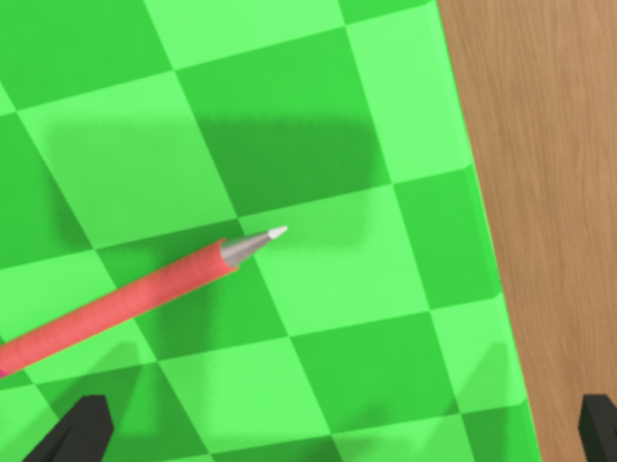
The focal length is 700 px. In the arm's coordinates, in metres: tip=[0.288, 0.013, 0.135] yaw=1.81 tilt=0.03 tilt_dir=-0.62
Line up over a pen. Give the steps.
Pen: at (120, 306)
Going straight down, the gripper lands at: (357, 275)
Error right in the picture ≈ -0.060 m
Error up in the picture ≈ -0.004 m
Picture right, in the arm's axes = (cos(yaw), sin(yaw)) = (cos(1.81), sin(1.81)) = (-0.237, 0.972)
Picture up, in the arm's axes = (-sin(yaw), cos(yaw)) = (-0.972, -0.237)
Move = error right × picture right + error up × picture up = -0.060 × (-0.237, 0.972) + (-0.004) × (-0.972, -0.237) = (0.018, -0.057) m
Target = tip + move = (0.288, 0.013) + (0.018, -0.057) = (0.306, -0.044) m
Distance to move = √(0.018² + (-0.057)²) = 0.060 m
Lined up already (within 0.02 m)? 0.060 ≥ 0.02, so no
